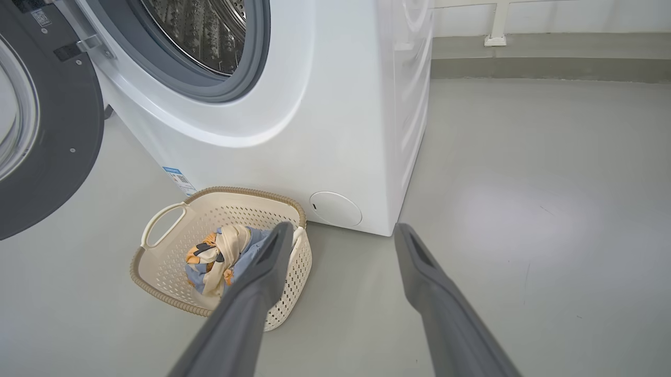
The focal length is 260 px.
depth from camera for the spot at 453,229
50.8 cm.
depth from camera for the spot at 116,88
48.6 cm.
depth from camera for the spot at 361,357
38.2 cm.
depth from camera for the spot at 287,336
42.6 cm.
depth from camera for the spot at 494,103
79.2 cm.
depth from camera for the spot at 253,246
44.1 cm.
